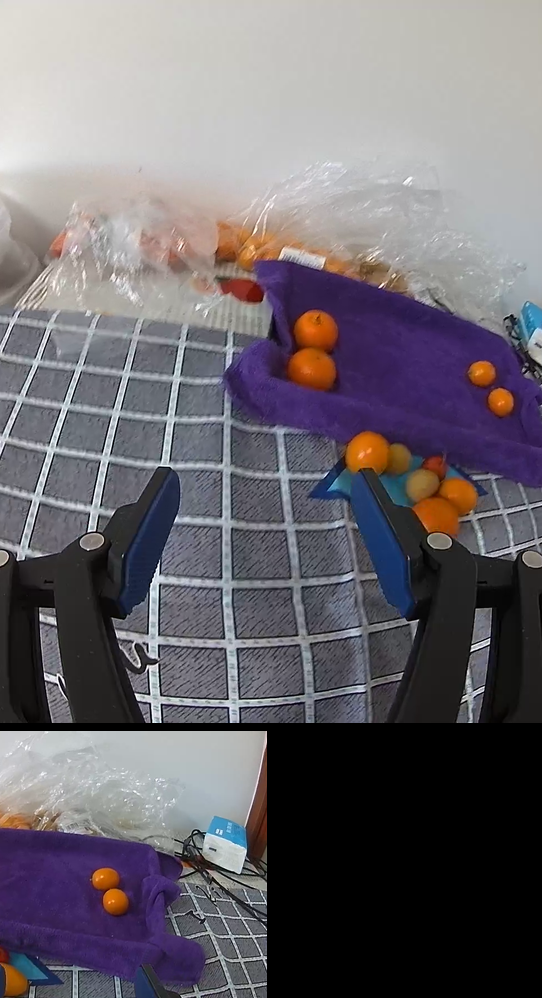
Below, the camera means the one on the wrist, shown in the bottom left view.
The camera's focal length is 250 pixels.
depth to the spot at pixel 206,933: 12 in
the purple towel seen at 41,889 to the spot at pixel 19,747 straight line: 10 in
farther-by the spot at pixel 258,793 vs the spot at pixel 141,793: 5 in
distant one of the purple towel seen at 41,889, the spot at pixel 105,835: the spot at pixel 105,835
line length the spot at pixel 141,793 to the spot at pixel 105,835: 4 in
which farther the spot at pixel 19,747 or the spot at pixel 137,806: the spot at pixel 137,806
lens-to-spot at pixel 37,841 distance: 15 in
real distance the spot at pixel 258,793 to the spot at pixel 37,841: 21 in
